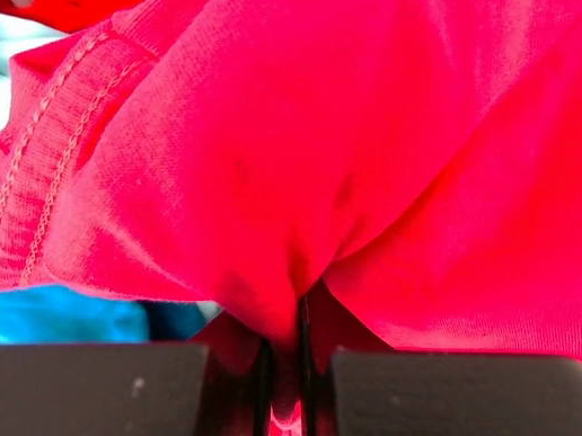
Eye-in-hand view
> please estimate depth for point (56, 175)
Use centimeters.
Looks like 10.7 centimeters.
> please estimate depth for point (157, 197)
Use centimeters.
Looks like 9.2 centimeters.
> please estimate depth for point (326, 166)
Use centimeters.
Looks like 11.1 centimeters.
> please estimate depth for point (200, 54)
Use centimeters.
Looks like 9.5 centimeters.
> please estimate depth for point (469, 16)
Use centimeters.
Looks like 11.9 centimeters.
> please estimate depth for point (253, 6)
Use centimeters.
Looks like 9.8 centimeters.
